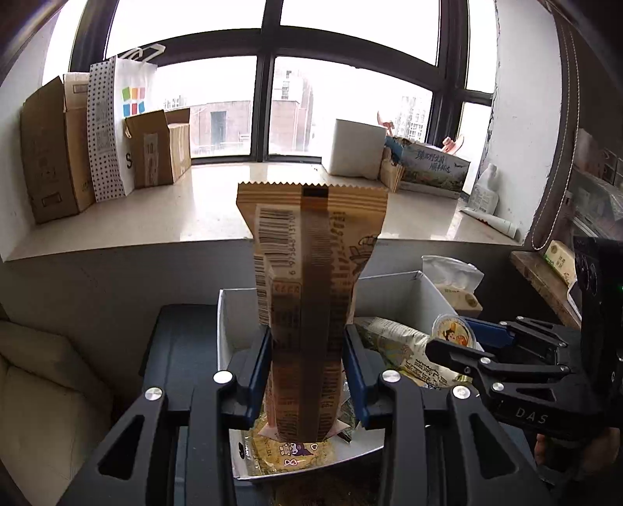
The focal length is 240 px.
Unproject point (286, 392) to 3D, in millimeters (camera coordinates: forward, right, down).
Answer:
(120, -12, 67)

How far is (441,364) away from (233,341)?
0.864ft

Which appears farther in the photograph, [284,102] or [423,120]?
[423,120]

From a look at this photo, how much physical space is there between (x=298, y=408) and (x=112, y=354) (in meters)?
0.615

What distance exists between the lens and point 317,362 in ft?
0.372

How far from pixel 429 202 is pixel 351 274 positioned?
65.0 centimetres

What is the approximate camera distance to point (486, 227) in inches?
21.57

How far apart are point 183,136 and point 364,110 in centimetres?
65.2

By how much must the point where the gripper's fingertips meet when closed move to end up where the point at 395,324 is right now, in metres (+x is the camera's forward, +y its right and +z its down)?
(0.168, 0.117, 0.038)

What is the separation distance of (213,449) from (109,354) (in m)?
0.660

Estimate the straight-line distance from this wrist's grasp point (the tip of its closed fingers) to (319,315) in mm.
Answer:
29

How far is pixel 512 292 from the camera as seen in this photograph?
0.616 metres

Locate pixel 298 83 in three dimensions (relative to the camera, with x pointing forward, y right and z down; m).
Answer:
(0.652, -0.033, -0.654)

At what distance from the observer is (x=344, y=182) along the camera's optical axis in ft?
2.106

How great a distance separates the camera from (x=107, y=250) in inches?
11.72

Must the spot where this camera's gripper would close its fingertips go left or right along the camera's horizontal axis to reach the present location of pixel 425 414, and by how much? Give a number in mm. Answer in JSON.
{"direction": "right", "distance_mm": 41}

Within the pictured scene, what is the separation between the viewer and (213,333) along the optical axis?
0.359 metres

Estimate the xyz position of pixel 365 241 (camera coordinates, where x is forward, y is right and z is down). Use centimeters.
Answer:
(10.3, 2.6, -1.2)

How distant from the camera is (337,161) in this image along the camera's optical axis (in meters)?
0.661

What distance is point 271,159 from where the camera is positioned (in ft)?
2.583

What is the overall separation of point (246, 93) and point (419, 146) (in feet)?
1.955

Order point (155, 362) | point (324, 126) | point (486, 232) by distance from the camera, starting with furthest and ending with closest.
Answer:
point (324, 126)
point (486, 232)
point (155, 362)

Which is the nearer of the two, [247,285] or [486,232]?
[247,285]

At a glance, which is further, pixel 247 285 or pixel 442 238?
pixel 442 238

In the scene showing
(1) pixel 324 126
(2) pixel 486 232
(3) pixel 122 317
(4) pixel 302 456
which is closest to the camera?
(4) pixel 302 456

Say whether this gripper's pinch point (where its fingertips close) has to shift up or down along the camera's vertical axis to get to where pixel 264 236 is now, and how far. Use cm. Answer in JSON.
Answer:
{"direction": "up", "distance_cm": 5.0}

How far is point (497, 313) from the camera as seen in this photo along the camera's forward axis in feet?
2.204
